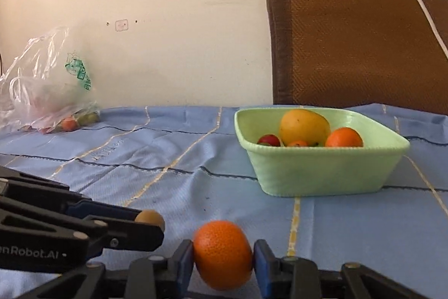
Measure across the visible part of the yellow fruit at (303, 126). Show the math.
Real size ≈ 6.0 cm
Edge pixels: (279, 126), (330, 128)
Size in the image = √((330 − 279)² + (128 − 126)²) = 51 px
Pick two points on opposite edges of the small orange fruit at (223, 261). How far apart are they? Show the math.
Real size ≈ 3.5 cm
Edge pixels: (220, 220), (225, 289)
Size in the image = √((225 − 220)² + (289 − 220)²) = 69 px
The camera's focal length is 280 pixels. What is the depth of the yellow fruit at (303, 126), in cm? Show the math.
Depth = focal length × real size ÷ size in the image = 280 × 6.0 ÷ 51 = 32.9 cm
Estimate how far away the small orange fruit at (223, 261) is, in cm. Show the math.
Depth = focal length × real size ÷ size in the image = 280 × 3.5 ÷ 69 = 14.2 cm
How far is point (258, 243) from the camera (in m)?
0.13
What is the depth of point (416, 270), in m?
0.16
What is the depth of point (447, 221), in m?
0.20
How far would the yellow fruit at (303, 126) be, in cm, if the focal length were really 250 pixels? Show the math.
Depth = focal length × real size ÷ size in the image = 250 × 6.0 ÷ 51 = 29.4 cm
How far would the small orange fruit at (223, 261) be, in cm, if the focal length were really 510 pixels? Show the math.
Depth = focal length × real size ÷ size in the image = 510 × 3.5 ÷ 69 = 25.9 cm
